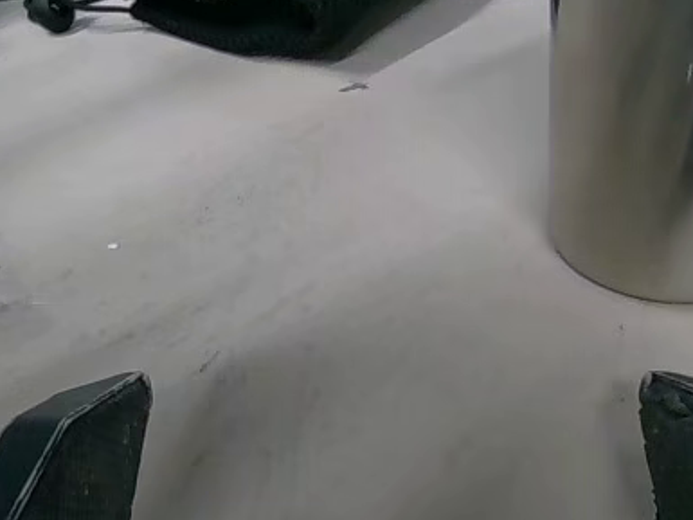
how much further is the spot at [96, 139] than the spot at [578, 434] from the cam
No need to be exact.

4 in

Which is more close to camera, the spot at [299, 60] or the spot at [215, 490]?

the spot at [215, 490]

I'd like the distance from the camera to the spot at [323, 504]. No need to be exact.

4 in

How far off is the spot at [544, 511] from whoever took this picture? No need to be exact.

4 in

